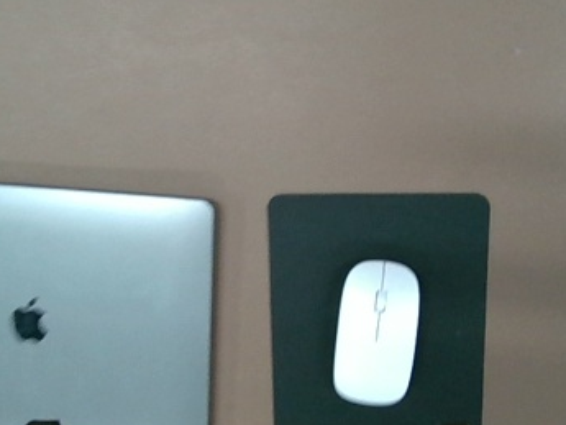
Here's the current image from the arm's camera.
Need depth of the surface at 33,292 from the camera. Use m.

Approximately 0.512 metres.

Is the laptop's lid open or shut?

It is shut.

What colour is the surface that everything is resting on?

The surface is brown.

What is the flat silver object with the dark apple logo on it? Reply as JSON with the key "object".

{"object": "laptop"}

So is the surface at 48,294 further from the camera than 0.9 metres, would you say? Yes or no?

No.

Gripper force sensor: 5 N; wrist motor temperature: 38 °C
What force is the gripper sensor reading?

The gripper force sensor reads 5 N.

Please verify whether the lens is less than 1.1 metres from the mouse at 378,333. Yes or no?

Yes.

